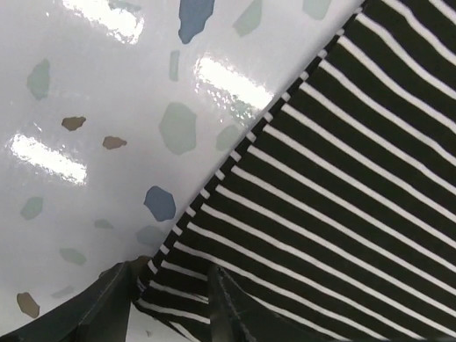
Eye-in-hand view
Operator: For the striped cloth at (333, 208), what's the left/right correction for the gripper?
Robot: 72 mm to the right
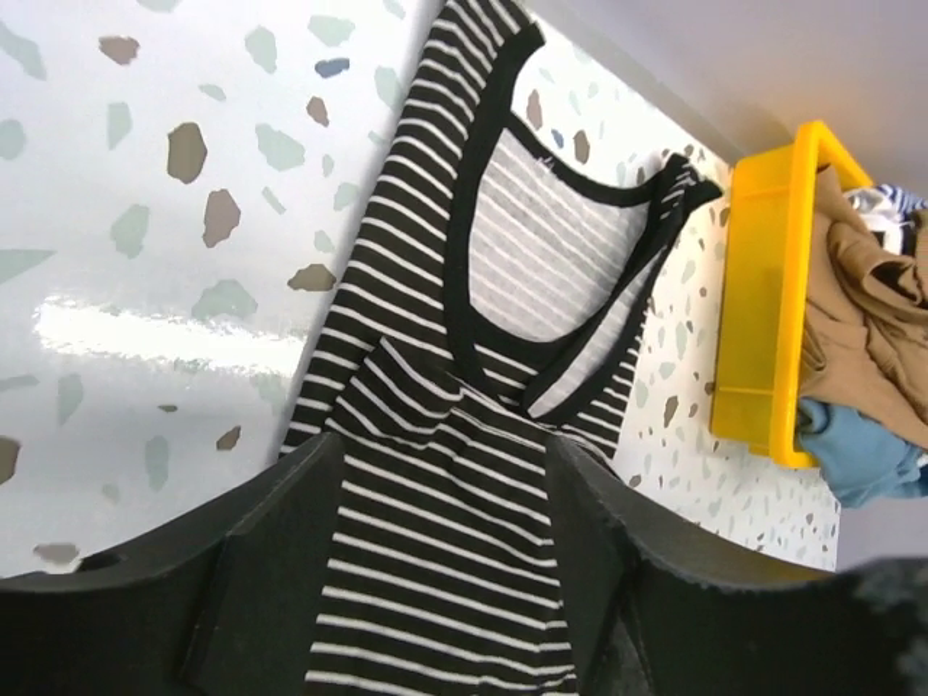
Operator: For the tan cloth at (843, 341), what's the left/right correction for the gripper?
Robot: 292 mm to the right
